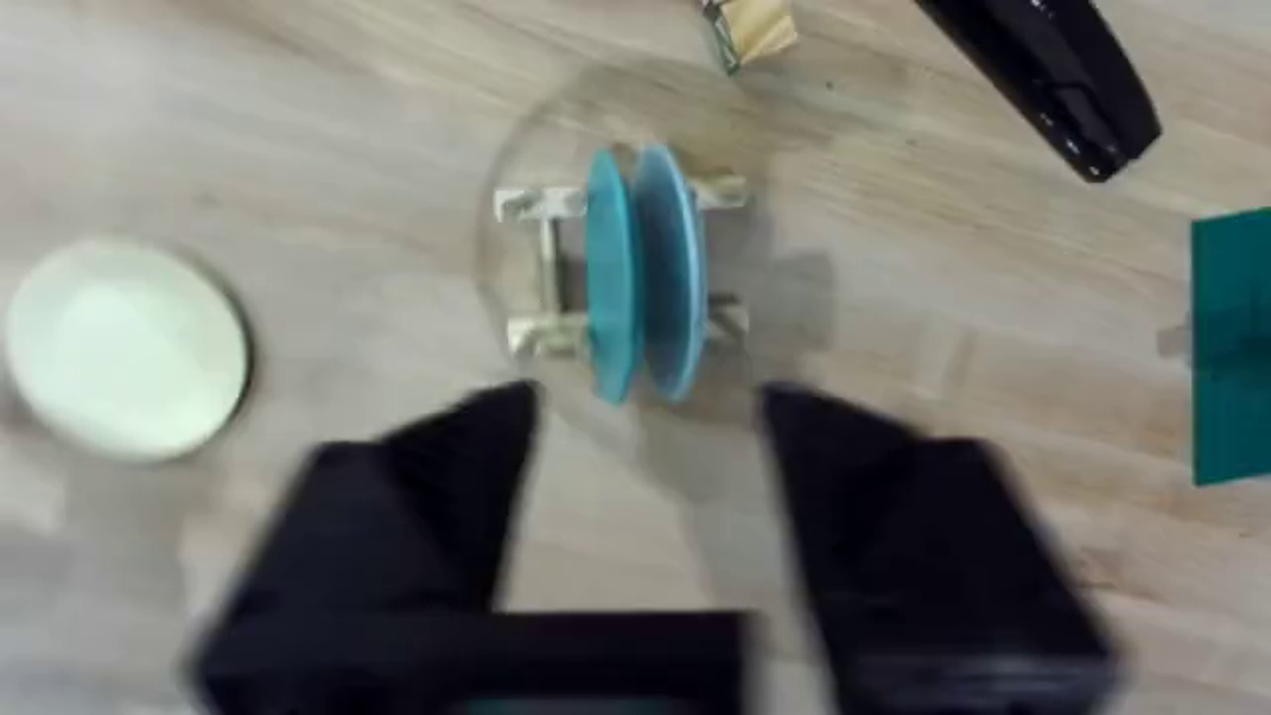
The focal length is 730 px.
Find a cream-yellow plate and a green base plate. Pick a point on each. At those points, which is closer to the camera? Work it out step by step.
Cream-yellow plate: at (124, 350), depth ~ 37.5 cm
Green base plate: at (1232, 340), depth ~ 41.5 cm
Depths: 37.5 < 41.5
Closer: cream-yellow plate
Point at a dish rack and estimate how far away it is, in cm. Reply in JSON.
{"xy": [543, 203], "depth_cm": 37.3}
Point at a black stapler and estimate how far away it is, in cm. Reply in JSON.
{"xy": [1053, 70], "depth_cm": 34.8}
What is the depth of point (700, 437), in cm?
41.1
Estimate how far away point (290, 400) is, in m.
0.391
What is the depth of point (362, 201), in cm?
37.1
